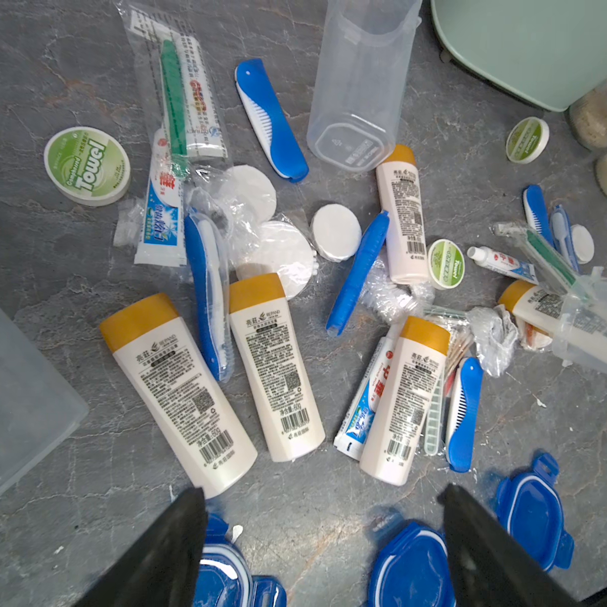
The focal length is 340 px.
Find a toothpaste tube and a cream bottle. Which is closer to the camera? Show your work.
Toothpaste tube: pixel (488, 258), depth ≈ 34.6 cm
Cream bottle: pixel (262, 327), depth ≈ 22.9 cm
Comparison: 22.9 < 34.6
Answer: cream bottle
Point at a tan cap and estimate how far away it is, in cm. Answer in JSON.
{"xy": [141, 317], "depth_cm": 20.1}
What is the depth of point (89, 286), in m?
0.212
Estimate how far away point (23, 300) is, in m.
0.198
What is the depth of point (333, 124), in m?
0.252
